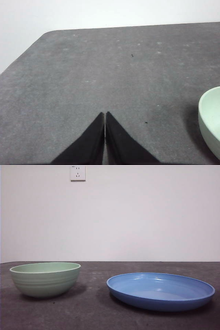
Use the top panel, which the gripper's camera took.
[request] Looking at the wrist camera feed, what's the up/down separation between the bowl @ (210, 118) and the gripper's pointing line, in centimeters?
[reply] Down 7.2 cm
[request] For the next grasp on the bowl @ (210, 118), shift left or shift right?
[reply] Right
[request] Report the distance the bowl @ (210, 118) lies ahead of the fingertips along the gripper's heading. (Unit: centimeters)
[reply] 10.3 cm
